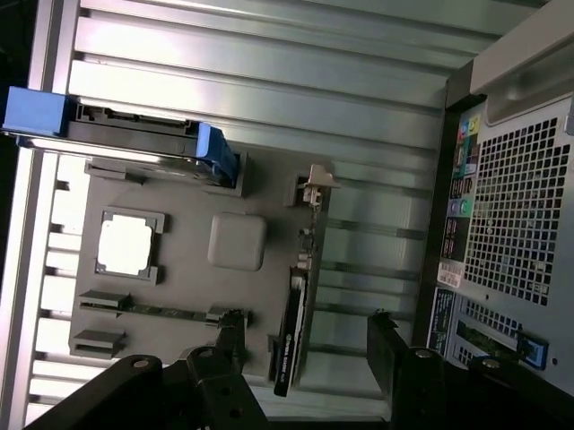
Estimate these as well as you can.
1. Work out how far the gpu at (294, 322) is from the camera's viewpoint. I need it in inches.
roughly 10.0 inches
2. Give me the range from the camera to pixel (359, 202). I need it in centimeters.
roughly 33.4 centimeters
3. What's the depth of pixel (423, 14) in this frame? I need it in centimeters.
roughly 33.2 centimeters
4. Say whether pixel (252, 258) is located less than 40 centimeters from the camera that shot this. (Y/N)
Y
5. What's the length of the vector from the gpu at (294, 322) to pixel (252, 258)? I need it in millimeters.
roughly 89 millimeters
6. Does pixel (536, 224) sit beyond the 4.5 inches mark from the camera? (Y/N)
Y
